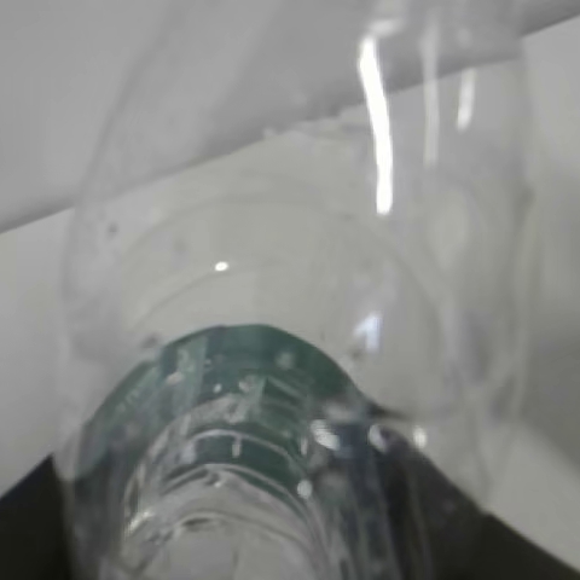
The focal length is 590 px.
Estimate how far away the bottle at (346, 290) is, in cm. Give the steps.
Real size: about 23.3 cm
Edges: (64, 290), (528, 290)
Apparent size = 528 - 64 = 464 px
Depth = focal length * real size / apparent size = 590 * 23.3 / 464 = 29.6 cm
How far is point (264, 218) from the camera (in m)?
0.326
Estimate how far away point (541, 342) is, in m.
0.284
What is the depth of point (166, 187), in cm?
33.8
